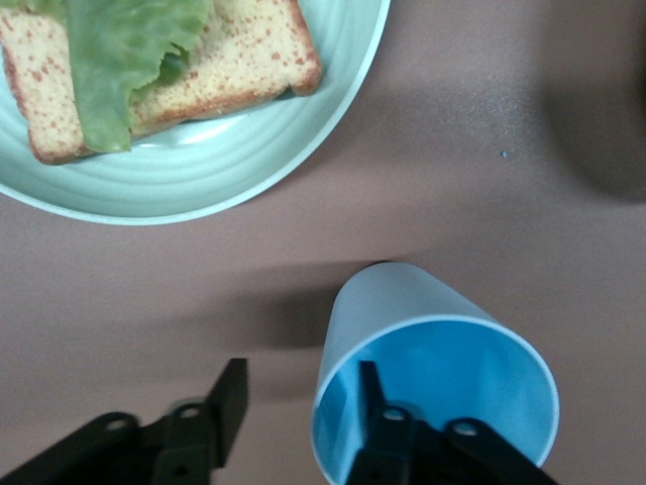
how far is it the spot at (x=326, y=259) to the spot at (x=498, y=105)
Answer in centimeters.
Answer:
10.5 centimeters
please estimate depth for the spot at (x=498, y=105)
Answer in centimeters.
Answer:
17.5 centimeters
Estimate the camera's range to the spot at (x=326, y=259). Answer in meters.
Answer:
0.191 meters
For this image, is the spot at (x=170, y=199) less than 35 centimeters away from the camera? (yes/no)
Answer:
Yes
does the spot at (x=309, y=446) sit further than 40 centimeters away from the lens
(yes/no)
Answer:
No
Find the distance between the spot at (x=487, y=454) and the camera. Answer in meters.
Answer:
0.097 meters
